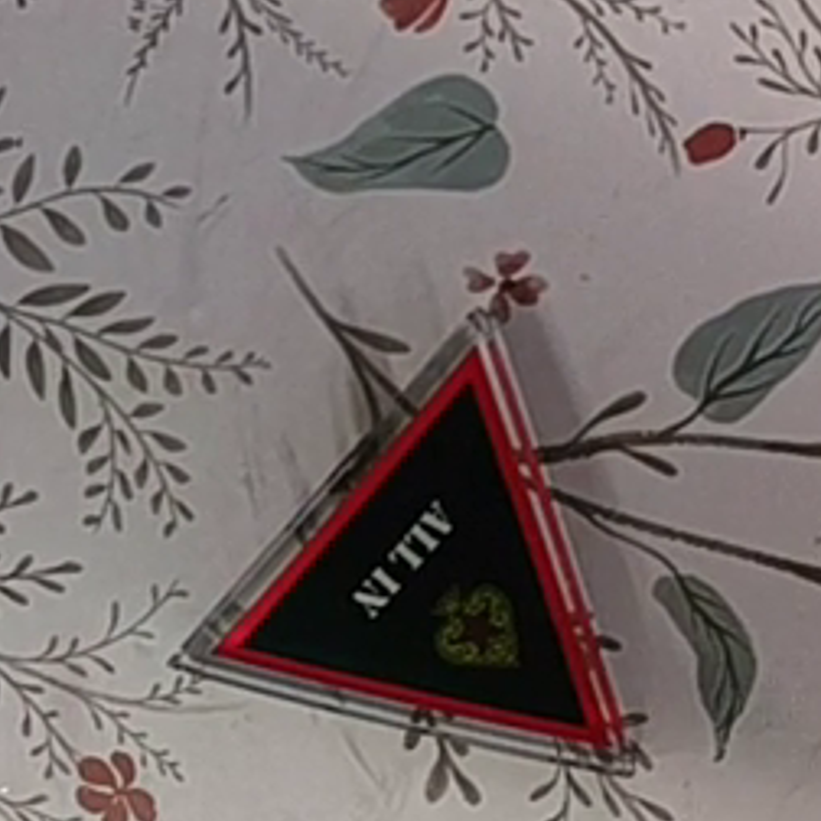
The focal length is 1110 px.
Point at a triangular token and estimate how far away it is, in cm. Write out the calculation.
Pixel: (418, 588)
Edge pixels: (327, 482), (624, 740)
Size in pixels = sqrt((624 - 327)^2 + (740 - 482)^2) = 393 px
Physical size: about 5.8 cm
Distance from the camera = focal length * physical size / size in pixels = 1110 * 5.8 / 393 = 16.4 cm
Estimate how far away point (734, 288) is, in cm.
15.6
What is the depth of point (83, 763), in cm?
17.1
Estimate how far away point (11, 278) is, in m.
0.185
